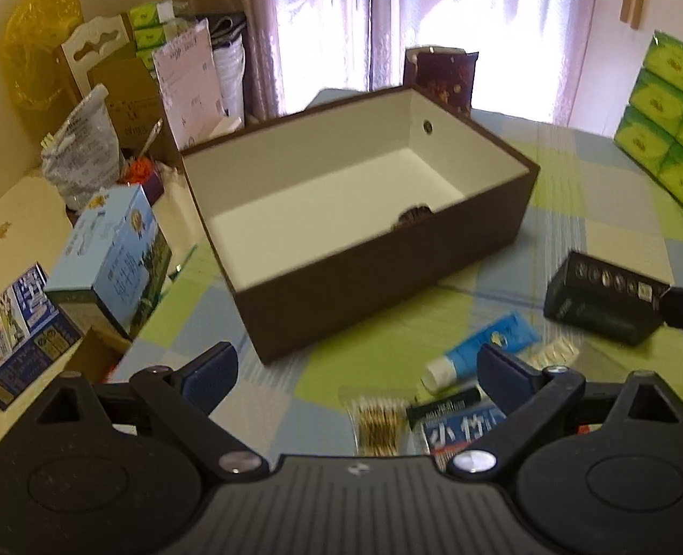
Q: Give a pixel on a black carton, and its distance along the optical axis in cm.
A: (x=602, y=304), 34 centimetres
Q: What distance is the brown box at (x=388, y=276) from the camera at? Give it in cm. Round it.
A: 38
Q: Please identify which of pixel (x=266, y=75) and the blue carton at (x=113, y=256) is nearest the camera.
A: blue carton at (x=113, y=256)
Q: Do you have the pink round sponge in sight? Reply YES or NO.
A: NO.
